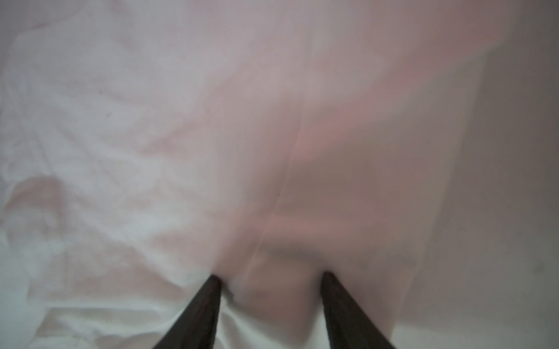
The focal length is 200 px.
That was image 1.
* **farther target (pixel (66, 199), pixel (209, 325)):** pixel (66, 199)
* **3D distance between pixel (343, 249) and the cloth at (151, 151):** 10.5cm
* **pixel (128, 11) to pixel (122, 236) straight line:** 10.8cm
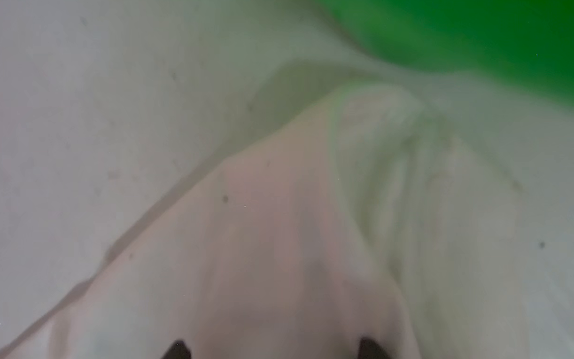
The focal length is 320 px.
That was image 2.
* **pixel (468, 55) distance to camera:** 10.2cm
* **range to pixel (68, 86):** 12.5cm
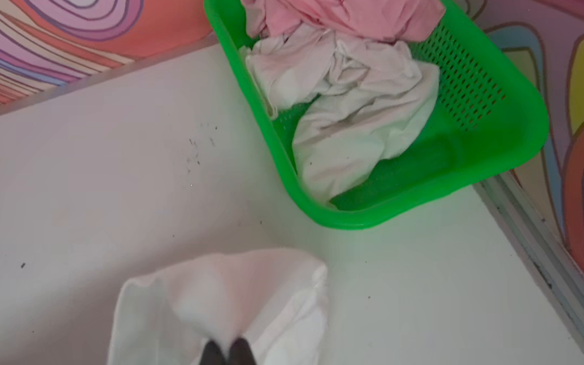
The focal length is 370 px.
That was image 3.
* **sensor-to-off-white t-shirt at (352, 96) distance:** 46.0cm
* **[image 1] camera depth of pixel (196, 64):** 9.5cm
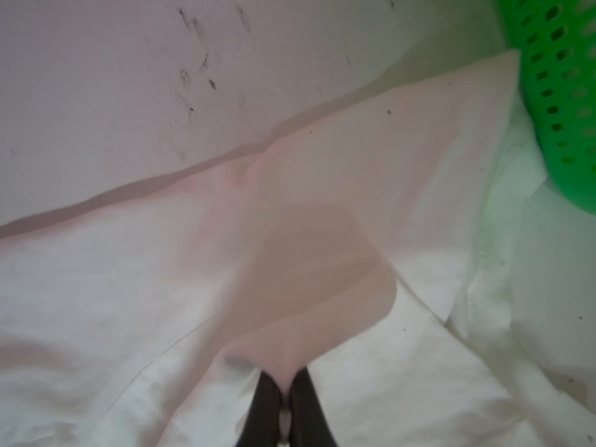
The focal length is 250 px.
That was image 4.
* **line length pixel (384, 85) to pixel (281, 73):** 5.3cm
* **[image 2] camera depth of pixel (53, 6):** 12.8cm
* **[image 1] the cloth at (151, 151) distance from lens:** 9.8cm
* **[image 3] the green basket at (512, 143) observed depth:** 40.3cm
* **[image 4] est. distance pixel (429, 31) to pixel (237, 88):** 9.9cm
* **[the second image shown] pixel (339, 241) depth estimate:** 10.7cm
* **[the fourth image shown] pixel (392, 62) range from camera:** 12.9cm
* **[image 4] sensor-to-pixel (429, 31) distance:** 12.8cm
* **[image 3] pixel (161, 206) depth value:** 44.6cm
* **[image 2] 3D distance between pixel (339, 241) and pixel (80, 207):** 10.1cm
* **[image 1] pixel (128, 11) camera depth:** 10.1cm
